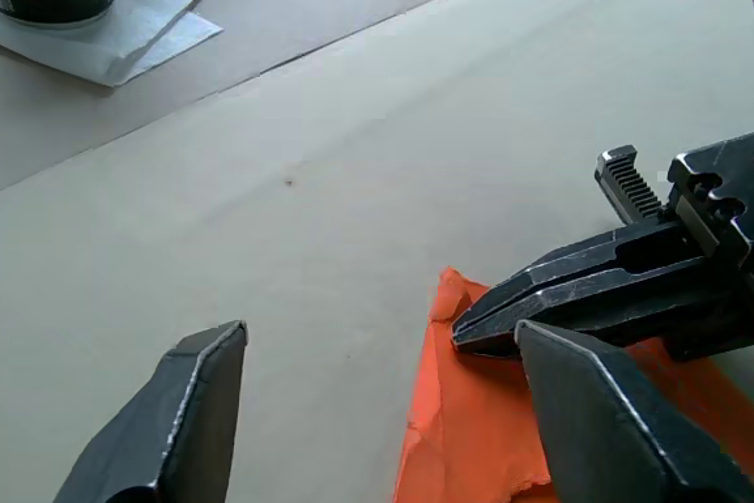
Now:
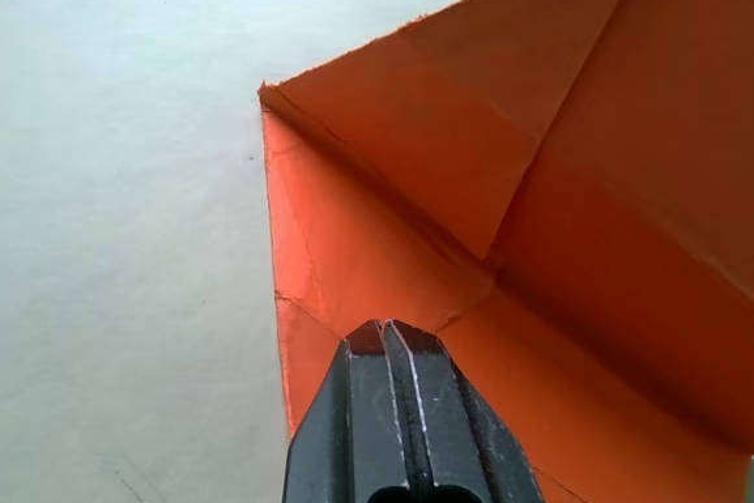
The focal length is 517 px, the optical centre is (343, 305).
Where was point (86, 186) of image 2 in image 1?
hidden
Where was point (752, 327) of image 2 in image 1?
out of view
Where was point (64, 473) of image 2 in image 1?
out of view
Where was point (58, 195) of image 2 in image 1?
hidden
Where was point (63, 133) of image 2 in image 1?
hidden
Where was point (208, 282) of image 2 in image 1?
[324, 471]
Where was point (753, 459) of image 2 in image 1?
out of view
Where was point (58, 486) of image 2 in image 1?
out of view
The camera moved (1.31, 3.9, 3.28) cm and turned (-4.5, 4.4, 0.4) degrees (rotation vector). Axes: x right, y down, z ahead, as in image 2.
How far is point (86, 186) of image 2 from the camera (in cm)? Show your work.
Match in image 1: hidden, so can't triangulate
Depth by eye ≈ 11.7 cm
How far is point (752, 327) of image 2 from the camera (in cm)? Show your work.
Match in image 1: out of view, so can't triangulate
Depth by eye ≈ 9.5 cm
